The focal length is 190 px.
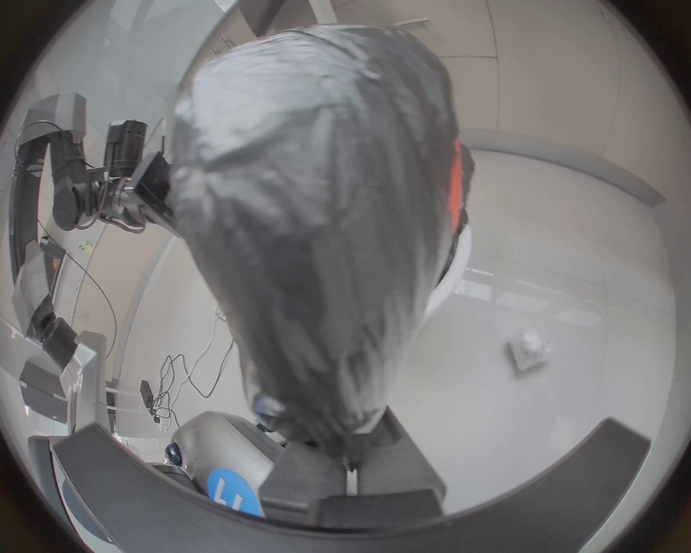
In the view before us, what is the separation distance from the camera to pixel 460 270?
0.511ft

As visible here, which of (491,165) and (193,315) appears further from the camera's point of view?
(193,315)

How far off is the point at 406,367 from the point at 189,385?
0.875 metres

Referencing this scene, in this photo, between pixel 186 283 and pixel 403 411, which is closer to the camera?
pixel 403 411

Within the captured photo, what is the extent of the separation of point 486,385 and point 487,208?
1.398 ft

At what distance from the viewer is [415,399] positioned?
30.9 centimetres

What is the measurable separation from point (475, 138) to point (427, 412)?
80.5 centimetres

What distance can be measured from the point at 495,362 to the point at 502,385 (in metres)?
0.048

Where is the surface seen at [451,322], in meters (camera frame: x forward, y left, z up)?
(0.345, -0.220, -0.094)

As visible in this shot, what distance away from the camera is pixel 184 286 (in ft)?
2.980

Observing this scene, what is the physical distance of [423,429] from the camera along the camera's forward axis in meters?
0.278

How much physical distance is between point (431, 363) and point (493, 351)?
12.6cm

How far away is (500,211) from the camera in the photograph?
1.266 feet

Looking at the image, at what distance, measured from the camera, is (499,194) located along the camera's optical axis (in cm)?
40.4

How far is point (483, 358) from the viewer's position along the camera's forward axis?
0.952 ft

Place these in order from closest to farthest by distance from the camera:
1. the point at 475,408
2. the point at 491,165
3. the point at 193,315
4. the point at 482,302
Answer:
the point at 475,408
the point at 482,302
the point at 491,165
the point at 193,315

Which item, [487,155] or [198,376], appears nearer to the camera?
[487,155]

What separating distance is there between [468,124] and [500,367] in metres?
0.655

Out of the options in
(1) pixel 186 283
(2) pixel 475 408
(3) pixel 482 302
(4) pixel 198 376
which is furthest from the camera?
(1) pixel 186 283

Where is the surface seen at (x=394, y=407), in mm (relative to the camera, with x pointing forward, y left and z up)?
(319, -99, -260)

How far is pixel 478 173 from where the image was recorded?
1.505 feet

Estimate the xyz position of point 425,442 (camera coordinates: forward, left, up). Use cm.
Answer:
(26.5, -15.5, -31.5)

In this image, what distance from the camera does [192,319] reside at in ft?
2.437
